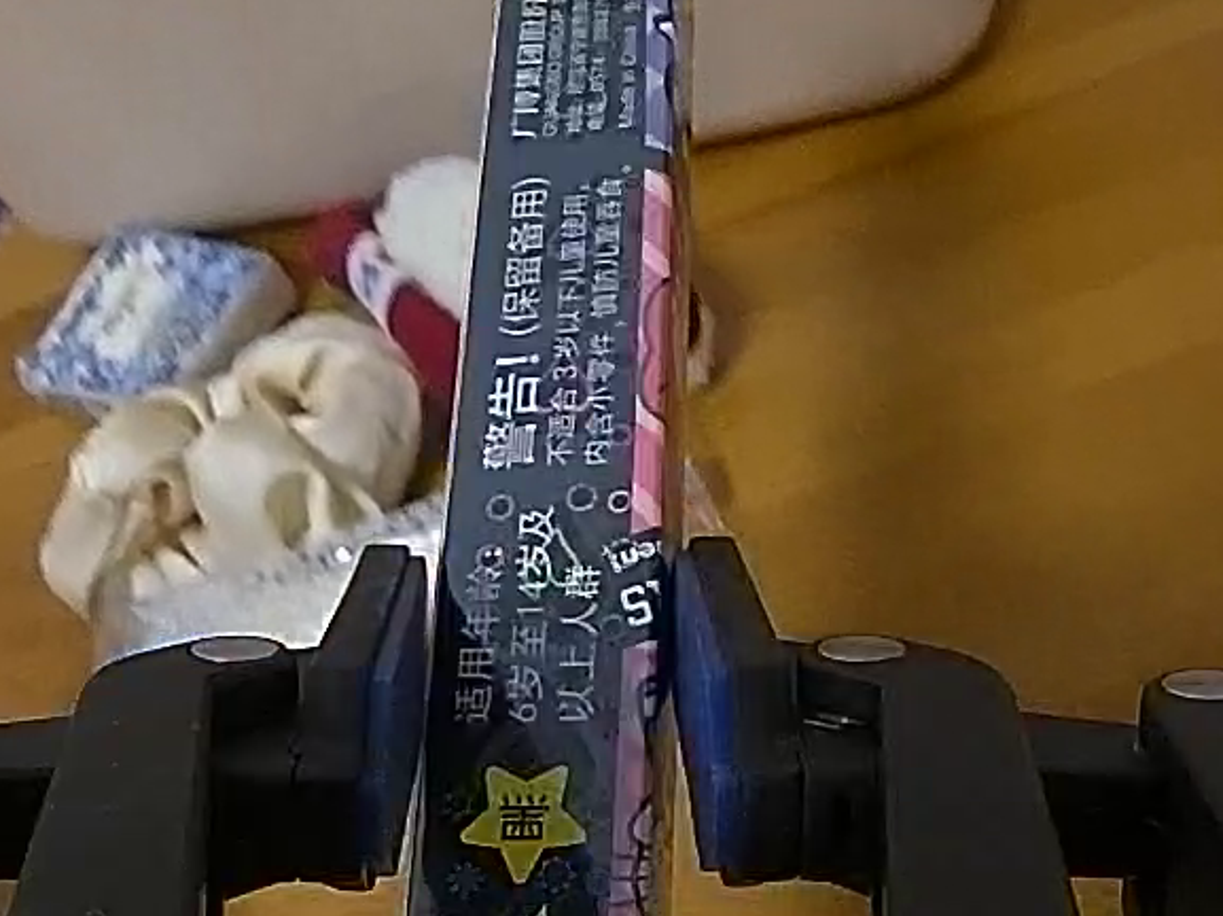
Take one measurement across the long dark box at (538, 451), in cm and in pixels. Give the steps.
True size ≈ 2.0 cm
Edge pixels: (453, 447), (671, 458)
Apparent size = √((671 - 453)² + (458 - 447)²) = 218 px
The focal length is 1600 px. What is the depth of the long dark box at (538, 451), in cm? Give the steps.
Depth = focal length × true size / apparent size = 1600 × 2.0 / 218 = 14.7 cm
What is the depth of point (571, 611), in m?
0.130
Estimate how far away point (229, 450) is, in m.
0.296
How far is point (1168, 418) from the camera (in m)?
0.266
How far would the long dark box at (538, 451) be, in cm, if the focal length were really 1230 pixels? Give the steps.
Depth = focal length × true size / apparent size = 1230 × 2.0 / 218 = 11.3 cm
